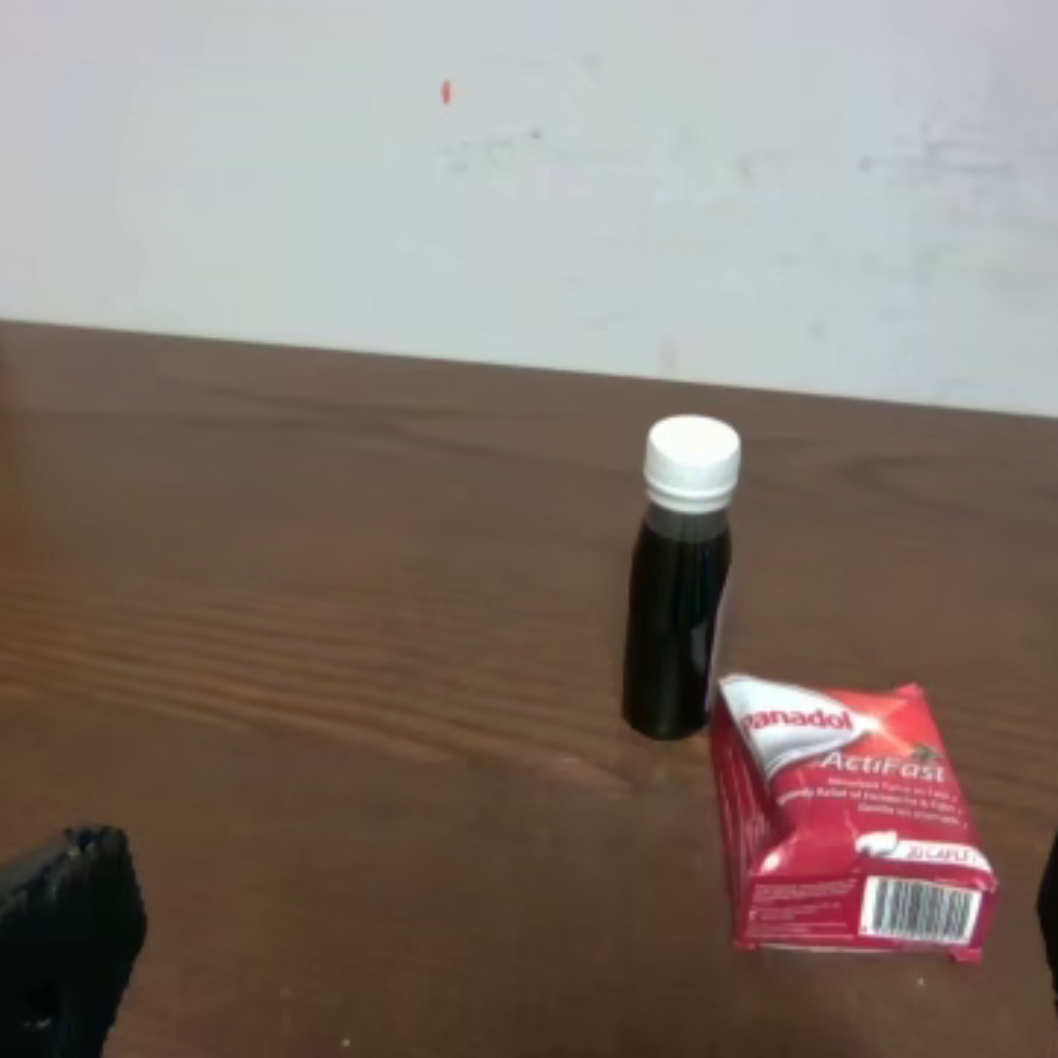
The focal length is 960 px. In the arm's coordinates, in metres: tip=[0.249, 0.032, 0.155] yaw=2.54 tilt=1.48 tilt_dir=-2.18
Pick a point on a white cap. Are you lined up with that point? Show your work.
White cap: at (695, 445)
Spot straight below the gripper: below the picture
Gap right in the picture ≈ 0.043 m
Gap up in the picture ≈ 0.206 m
Picture right, in the arm's axes = (cos(yaw), sin(yaw)) = (cos(2.54), sin(2.54)) = (-0.824, 0.566)
Picture up, in the arm's axes = (-sin(yaw), cos(yaw)) = (-0.566, -0.824)
Move = gap right · picture right + gap up · picture up = 0.043 · (-0.824, 0.566) + 0.206 · (-0.566, -0.824) = (-0.152, -0.145) m
New position = tip + move = (0.249, 0.032) + (-0.152, -0.145) = (0.097, -0.113) m
Distance to move = √((-0.152)² + (-0.145)²) = 0.210 m
Lined up (within 0.02 m)? 0.210 ≥ 0.02, so no
